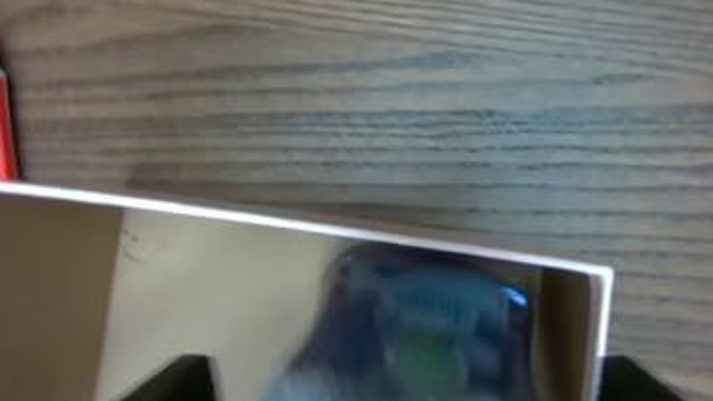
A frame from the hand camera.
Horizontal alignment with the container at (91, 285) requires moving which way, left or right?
Left.
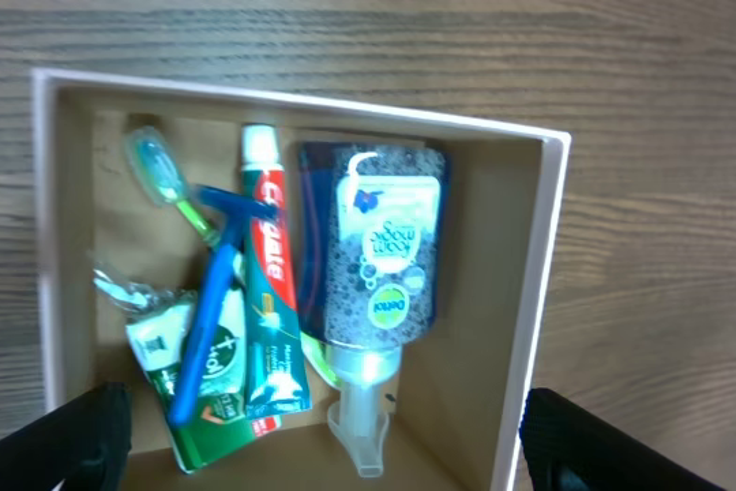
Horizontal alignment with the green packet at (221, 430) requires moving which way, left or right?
Left.
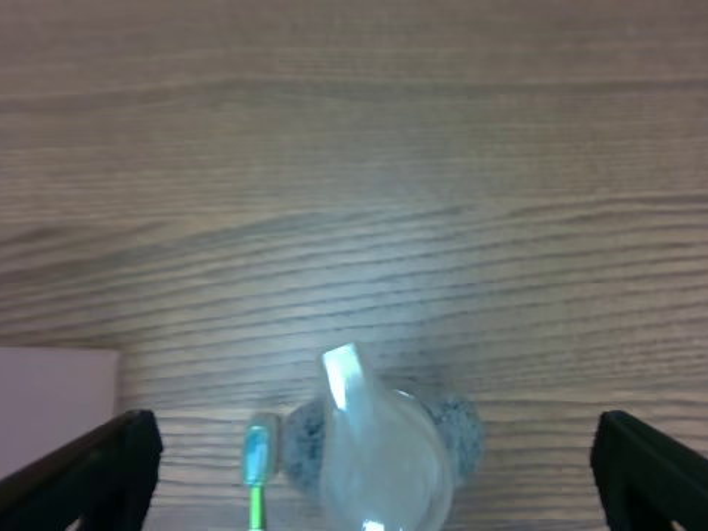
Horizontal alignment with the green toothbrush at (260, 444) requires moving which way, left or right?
Left.
